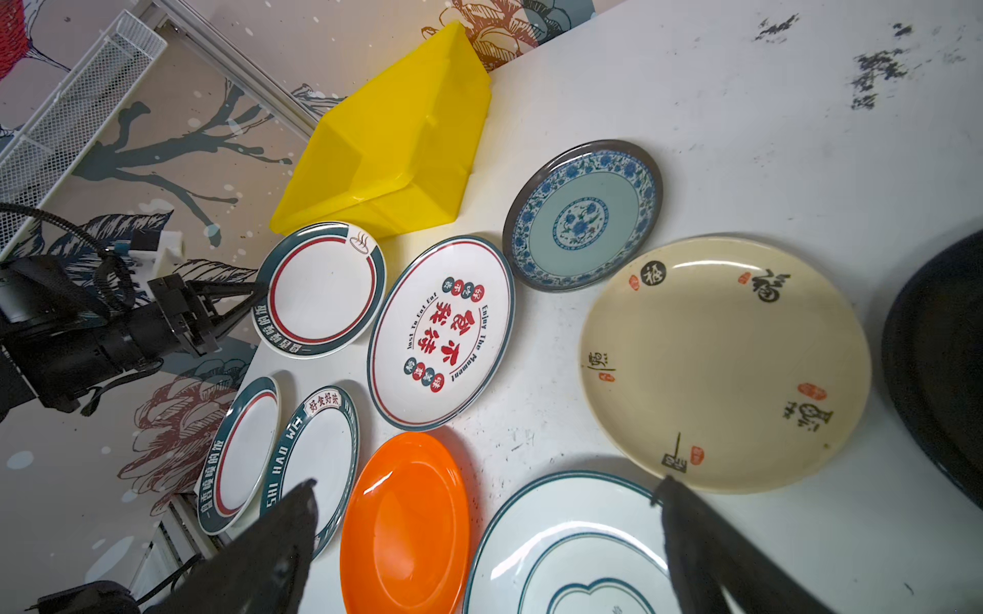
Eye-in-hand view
<question>To find the cream plate at (x=725, y=354) in a copy of this photo rotated 180 degrees, should you look on the left or right?
(A) left (B) right</question>
<answer>(A) left</answer>
<question>If the gripper is at the image centre, which way, right or left, must it move in the image to reach the cream plate at (x=725, y=354)?
(A) left (B) right</question>
<answer>(B) right</answer>
